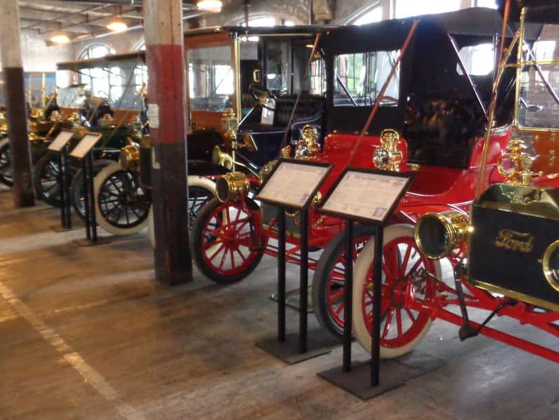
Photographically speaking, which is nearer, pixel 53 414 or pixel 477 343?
pixel 53 414

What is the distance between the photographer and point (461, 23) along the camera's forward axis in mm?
4431

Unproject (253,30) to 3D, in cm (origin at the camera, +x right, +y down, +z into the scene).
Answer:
(-22, -153, 509)

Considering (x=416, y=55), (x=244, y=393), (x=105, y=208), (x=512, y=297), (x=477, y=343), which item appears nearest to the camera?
(x=512, y=297)

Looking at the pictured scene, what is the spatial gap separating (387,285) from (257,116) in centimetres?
316

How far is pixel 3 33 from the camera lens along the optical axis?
690cm

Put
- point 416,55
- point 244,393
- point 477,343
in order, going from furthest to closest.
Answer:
point 416,55
point 477,343
point 244,393

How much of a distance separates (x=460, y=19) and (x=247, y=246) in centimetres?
227

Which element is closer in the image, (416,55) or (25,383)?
(25,383)

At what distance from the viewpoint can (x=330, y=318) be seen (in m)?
3.29

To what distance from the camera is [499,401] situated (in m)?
2.86

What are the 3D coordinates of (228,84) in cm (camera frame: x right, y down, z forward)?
(-52, -126, 593)

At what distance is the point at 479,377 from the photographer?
10.2ft

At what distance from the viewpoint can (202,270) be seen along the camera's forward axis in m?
4.43

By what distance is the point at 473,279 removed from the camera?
8.24ft

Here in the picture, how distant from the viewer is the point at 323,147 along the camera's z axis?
446 centimetres

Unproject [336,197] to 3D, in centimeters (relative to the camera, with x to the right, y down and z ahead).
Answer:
(27, -6, 284)

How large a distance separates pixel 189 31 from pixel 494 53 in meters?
3.03

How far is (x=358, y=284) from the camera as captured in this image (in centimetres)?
305

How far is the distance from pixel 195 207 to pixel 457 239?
417 cm

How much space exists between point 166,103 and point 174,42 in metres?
0.44

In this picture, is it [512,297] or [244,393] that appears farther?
[244,393]

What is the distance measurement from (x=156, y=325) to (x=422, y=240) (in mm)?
1899
